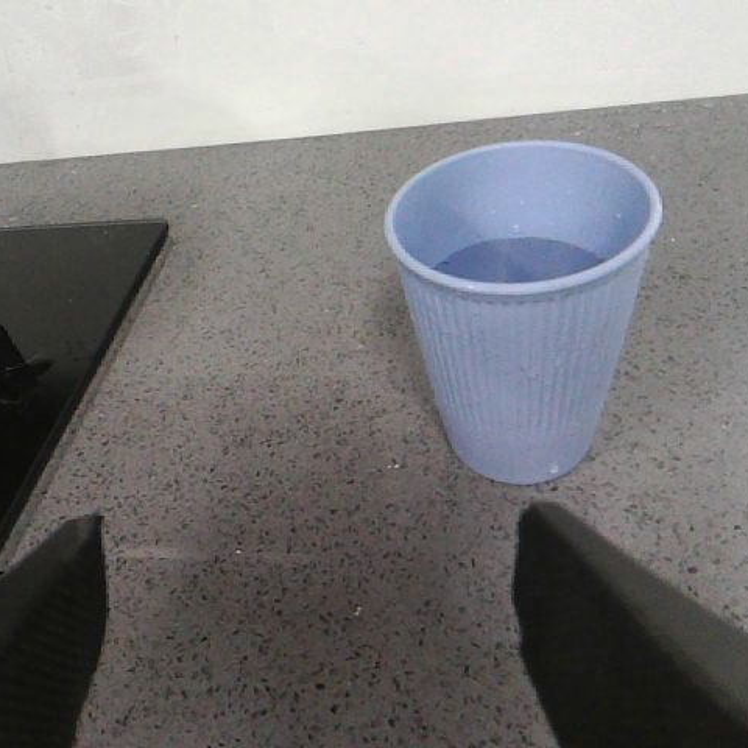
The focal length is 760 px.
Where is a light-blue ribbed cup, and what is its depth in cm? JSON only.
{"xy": [521, 357], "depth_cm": 23.1}
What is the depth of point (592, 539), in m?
0.10
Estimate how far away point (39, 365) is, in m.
0.39
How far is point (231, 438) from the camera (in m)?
0.34
